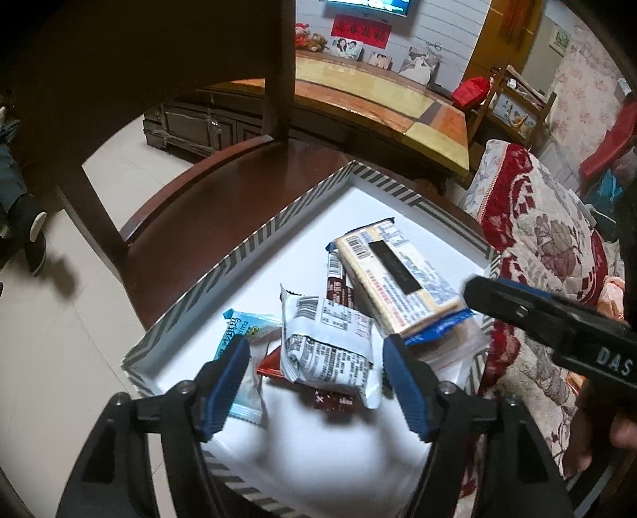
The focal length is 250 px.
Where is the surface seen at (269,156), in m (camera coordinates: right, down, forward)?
(-0.068, -0.176, 0.331)

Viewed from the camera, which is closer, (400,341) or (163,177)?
(400,341)

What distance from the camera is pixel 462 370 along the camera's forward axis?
183 mm

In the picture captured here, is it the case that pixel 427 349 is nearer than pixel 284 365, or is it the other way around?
pixel 284 365

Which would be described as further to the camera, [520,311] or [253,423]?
[253,423]

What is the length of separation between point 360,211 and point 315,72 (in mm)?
784

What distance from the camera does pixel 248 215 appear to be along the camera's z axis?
261 mm

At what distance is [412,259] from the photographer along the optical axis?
17.7 centimetres

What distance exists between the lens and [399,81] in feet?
2.979

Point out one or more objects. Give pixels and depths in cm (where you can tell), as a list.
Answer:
- red patterned sofa cushion (550, 239)
- cracker pack (394, 275): 16.9 cm
- wooden cabinet (378, 96): 59.0 cm
- white wrapped snack (327, 343): 12.9 cm
- brown bar (337, 279): 19.0 cm
- light blue packet (241, 324): 16.3 cm

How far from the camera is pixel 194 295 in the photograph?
0.544ft

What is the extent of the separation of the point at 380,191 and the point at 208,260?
0.722 feet

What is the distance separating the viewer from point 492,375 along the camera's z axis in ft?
0.678

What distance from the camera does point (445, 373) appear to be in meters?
0.186

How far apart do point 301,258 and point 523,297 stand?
7.38 inches

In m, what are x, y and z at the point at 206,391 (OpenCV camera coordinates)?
(-0.038, 0.040, 0.072)

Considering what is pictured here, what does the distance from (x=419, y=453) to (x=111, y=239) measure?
1.130 feet

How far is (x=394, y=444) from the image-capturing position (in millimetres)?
149
